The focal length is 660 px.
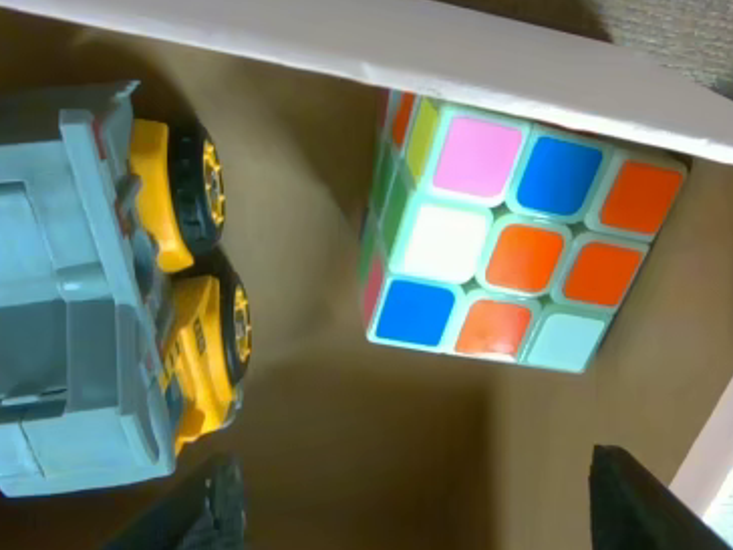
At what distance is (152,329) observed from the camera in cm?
14.0

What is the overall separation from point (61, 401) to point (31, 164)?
0.04 metres

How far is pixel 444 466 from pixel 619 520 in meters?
0.17

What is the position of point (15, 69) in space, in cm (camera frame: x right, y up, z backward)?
(-8.7, 5.1, -16.4)

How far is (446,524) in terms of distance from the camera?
251mm

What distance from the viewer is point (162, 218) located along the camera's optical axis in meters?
0.14

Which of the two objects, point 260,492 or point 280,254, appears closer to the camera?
point 280,254

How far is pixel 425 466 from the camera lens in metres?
0.25

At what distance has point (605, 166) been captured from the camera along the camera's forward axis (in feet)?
0.43

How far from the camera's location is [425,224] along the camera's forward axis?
0.13 m

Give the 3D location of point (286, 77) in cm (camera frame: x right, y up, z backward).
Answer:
(-2.1, 5.2, -17.1)

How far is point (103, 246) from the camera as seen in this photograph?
0.12 m

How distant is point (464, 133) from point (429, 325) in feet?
0.15

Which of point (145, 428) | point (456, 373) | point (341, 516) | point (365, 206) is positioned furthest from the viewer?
point (341, 516)

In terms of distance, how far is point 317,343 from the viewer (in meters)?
0.21

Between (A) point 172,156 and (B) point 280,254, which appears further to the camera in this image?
(B) point 280,254

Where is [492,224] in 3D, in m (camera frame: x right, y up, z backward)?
(0.026, 0.011, -0.135)

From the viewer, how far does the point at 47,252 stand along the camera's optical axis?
0.12 m

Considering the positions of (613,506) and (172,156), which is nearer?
(613,506)

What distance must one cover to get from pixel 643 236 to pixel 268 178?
10.1cm

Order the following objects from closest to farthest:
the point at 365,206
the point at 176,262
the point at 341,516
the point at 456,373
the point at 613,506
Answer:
the point at 613,506 < the point at 176,262 < the point at 365,206 < the point at 456,373 < the point at 341,516

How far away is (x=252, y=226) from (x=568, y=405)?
102 mm

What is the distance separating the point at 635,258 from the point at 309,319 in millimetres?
105
